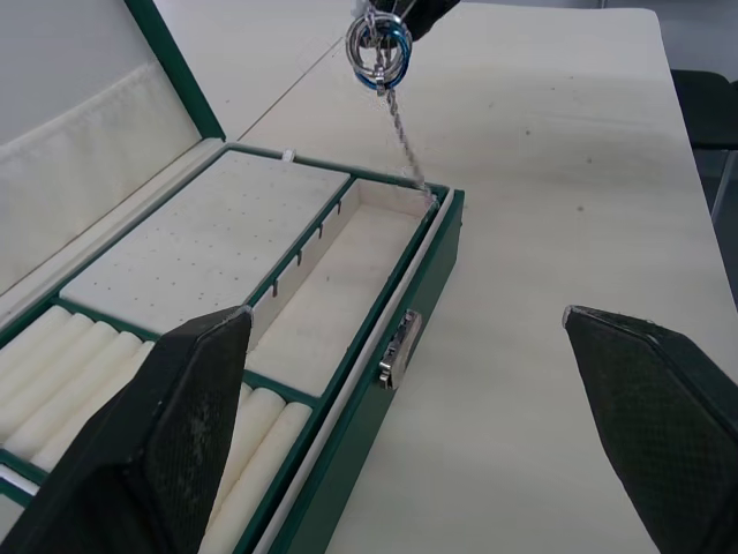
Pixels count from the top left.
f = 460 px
Tell me the distance between the camera and the point at column 258, row 410. I need it in centimeters.
~17 cm
Tell me the distance between the camera and the point at column 308, row 307. I need it in centimeters.
~22 cm
Tell me the distance between the camera and the point at column 206, row 354. I need it in centimeters.
~7 cm
Tell me the distance between the camera and the point at column 140, row 82. I need it in centimeters.
~28 cm
Tell me the distance between the camera and the point at column 324, row 326. I need it in centimeters.
~21 cm
